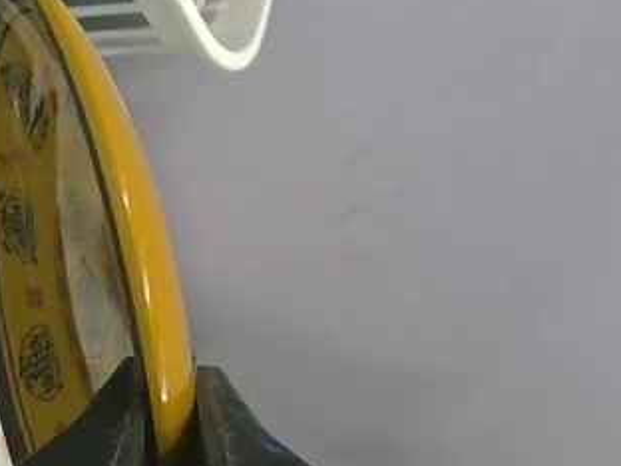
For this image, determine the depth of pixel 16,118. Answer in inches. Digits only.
7.3

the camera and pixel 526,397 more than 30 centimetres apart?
Yes

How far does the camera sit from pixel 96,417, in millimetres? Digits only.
105

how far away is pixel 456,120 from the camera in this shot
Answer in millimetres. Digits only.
650

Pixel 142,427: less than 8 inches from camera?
Yes

